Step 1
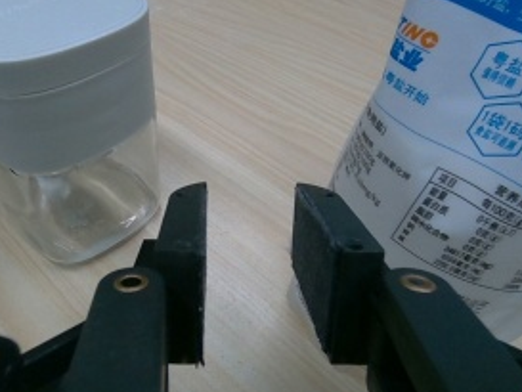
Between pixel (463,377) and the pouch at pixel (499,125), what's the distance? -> 6.8 cm
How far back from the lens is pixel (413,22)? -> 9.8 cm
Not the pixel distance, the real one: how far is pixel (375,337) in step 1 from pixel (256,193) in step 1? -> 17.8 cm
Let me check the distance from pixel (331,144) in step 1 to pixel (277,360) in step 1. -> 15.5 cm
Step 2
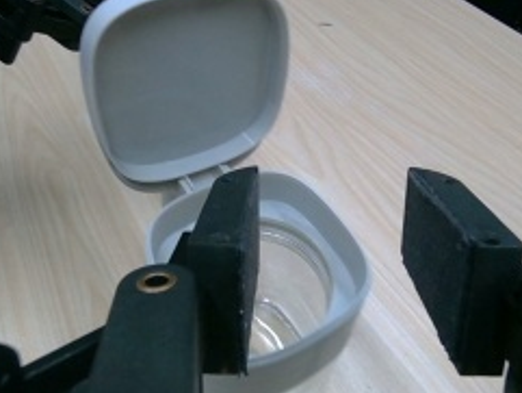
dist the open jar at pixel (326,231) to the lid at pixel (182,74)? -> 8.2 cm
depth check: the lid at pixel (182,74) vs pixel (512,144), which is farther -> pixel (512,144)
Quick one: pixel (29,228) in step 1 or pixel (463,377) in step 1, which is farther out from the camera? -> pixel (29,228) in step 1
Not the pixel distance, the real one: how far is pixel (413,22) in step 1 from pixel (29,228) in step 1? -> 18.9 cm
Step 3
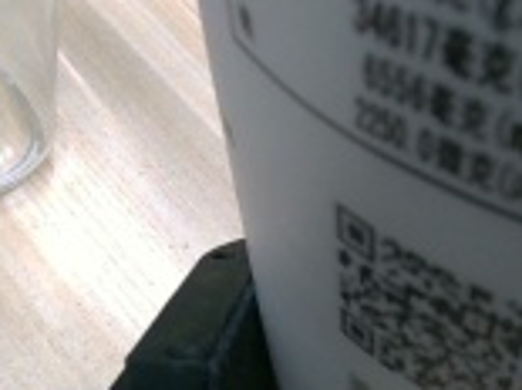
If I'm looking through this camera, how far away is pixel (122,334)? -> 17.7 cm
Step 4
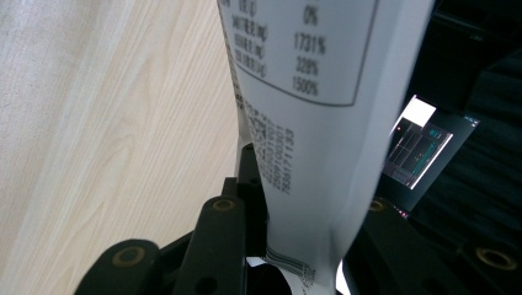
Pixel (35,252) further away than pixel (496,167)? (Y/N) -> N
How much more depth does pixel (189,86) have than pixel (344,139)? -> 23.6 cm
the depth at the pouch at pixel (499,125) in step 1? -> 10.1 cm
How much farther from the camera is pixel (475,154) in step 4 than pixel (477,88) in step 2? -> 104.0 cm
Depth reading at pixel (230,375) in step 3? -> 7.5 cm
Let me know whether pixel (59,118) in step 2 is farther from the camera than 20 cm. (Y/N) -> Y
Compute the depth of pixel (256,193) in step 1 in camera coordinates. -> 24.9 cm
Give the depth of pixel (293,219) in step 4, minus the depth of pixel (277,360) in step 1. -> -11.2 cm
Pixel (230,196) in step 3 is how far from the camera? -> 21.0 cm
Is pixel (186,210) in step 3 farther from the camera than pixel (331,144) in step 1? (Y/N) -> N
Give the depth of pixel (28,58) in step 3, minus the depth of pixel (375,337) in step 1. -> 14.8 cm
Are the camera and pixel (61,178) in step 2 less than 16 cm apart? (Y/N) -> N
